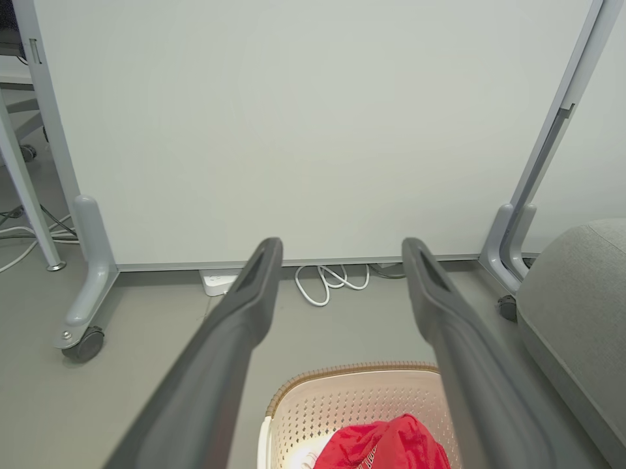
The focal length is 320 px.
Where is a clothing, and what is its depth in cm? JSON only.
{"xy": [383, 445], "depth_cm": 41.8}
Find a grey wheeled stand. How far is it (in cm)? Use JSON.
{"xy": [79, 339], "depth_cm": 53.3}
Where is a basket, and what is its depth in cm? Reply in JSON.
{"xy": [336, 398], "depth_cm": 46.6}
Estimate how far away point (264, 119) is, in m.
0.59
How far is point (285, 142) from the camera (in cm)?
61.9
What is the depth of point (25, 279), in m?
0.70
